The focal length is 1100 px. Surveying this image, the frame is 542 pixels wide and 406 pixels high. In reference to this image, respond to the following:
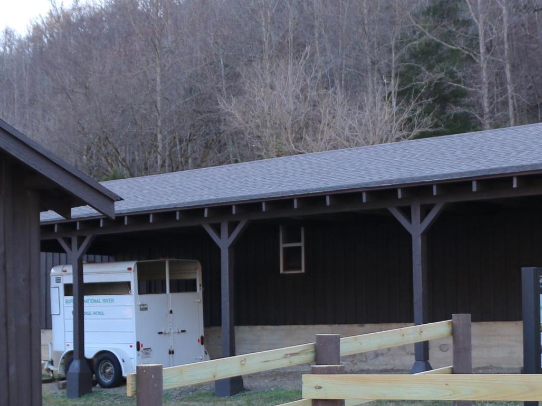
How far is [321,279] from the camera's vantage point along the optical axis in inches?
889

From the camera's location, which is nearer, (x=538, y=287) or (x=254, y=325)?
(x=538, y=287)

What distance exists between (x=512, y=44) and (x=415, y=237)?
99.8ft

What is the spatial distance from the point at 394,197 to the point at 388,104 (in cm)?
2541

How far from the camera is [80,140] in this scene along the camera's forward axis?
152 ft

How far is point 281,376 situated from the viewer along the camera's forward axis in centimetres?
2077

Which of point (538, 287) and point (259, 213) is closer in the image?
point (538, 287)

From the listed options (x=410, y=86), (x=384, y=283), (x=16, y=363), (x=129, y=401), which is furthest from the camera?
(x=410, y=86)

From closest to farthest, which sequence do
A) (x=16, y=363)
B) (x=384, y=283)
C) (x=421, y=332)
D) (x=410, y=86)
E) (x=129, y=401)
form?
(x=16, y=363)
(x=421, y=332)
(x=129, y=401)
(x=384, y=283)
(x=410, y=86)

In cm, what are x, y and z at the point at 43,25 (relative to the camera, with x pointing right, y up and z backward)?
(-1117, 870, -5399)

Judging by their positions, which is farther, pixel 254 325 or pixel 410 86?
pixel 410 86

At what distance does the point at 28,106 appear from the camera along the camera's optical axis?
173 ft

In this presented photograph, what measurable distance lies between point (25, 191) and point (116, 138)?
3825 cm

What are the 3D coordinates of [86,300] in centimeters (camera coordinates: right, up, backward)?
(-357, -189, -2108)

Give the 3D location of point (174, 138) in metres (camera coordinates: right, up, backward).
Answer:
(-4.00, 2.64, -45.69)

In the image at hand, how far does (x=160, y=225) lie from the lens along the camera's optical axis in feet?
65.1

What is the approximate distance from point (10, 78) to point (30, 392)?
159 feet

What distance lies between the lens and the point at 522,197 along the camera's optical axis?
58.4ft

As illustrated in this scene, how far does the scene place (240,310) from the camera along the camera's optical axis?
2349 cm

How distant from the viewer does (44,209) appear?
847 cm

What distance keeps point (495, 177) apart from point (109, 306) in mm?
8054

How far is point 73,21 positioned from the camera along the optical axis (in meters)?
51.9

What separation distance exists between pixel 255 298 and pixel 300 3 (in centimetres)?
2684
